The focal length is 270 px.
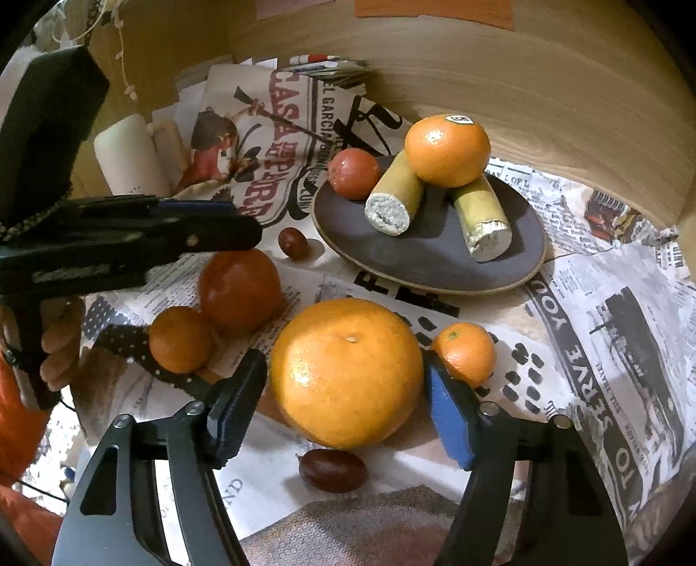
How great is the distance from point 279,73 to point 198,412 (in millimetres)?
321

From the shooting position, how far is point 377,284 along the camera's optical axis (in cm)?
17.3

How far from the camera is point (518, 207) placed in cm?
19.7

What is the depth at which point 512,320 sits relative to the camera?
0.464 feet

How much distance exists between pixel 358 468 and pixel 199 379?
0.097 metres

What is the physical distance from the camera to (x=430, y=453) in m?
0.099

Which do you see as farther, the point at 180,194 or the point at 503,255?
the point at 180,194

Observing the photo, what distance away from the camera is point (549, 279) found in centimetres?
16.1

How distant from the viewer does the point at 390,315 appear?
107 mm

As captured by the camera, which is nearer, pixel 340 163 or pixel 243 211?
pixel 340 163

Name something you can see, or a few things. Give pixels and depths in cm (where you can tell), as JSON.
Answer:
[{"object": "white cylinder", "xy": [125, 152]}, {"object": "tiny mandarin", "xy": [466, 353], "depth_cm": 10.6}, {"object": "red fruit", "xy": [353, 174], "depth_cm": 20.5}, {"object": "dark plate", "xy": [413, 266], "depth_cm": 16.9}, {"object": "dotted black strap", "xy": [125, 344], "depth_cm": 13.8}]

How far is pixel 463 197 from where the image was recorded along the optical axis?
179 millimetres

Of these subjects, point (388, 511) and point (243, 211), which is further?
point (243, 211)

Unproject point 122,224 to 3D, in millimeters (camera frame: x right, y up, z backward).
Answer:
(-82, 24, -74)

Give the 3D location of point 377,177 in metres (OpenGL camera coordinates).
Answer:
(0.031, 0.093, -0.211)

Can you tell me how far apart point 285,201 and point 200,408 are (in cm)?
22.2

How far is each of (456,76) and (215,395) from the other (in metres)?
0.384

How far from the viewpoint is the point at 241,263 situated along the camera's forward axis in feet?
0.443
